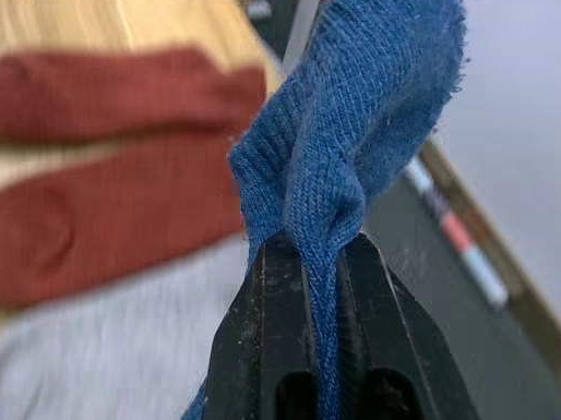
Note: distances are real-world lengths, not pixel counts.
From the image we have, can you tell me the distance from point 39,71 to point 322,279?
26.2 centimetres

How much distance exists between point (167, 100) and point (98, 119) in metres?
0.046

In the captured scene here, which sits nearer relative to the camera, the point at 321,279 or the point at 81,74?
the point at 321,279

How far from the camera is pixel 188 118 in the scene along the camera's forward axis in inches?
11.10

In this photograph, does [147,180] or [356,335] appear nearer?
[356,335]

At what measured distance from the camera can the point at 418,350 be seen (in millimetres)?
62

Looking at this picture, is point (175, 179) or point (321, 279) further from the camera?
point (175, 179)

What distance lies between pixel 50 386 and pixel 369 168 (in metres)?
0.164

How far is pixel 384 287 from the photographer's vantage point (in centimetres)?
7.0

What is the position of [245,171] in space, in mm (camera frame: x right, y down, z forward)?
(-9, -10, 109)

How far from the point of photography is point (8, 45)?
290 mm

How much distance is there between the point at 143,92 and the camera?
0.282m

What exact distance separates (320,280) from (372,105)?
0.112 ft

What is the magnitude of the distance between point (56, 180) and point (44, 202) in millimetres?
14

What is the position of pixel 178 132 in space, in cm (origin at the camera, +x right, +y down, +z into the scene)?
(-6.8, -5.2, 28.2)

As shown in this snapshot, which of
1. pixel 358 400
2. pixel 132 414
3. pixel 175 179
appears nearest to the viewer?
pixel 358 400

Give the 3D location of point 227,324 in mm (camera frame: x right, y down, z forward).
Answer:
(-8, 17, 66)

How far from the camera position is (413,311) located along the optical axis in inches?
2.64

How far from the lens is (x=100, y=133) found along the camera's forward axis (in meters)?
0.262

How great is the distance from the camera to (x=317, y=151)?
80 millimetres

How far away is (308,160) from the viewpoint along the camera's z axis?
80 millimetres

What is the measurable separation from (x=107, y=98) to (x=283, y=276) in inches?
9.54

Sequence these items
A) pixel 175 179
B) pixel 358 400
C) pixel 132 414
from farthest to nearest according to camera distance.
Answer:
1. pixel 175 179
2. pixel 132 414
3. pixel 358 400
